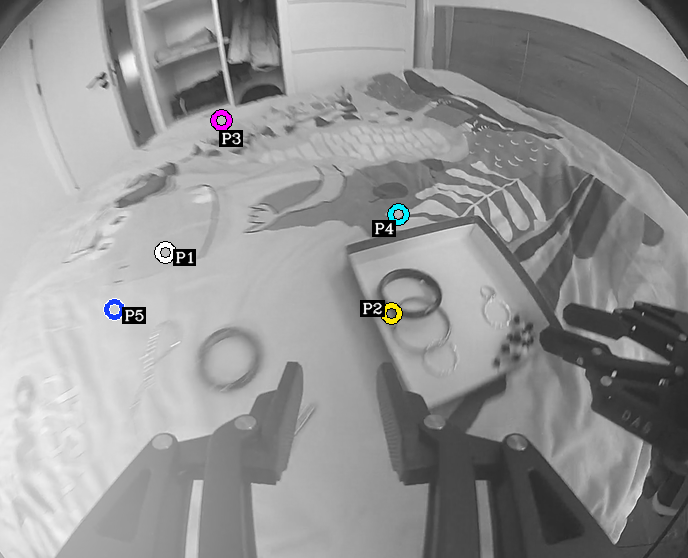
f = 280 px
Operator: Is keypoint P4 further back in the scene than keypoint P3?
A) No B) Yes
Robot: A)
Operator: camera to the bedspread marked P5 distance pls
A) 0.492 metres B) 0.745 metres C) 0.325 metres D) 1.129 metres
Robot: C)
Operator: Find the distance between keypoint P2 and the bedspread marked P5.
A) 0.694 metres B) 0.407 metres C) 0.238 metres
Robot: B)
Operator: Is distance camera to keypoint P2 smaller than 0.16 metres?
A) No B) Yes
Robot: A)
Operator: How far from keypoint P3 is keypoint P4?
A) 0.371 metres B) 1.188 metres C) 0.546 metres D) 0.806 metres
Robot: D)
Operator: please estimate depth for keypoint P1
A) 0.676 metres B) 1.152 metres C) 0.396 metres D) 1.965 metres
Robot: C)
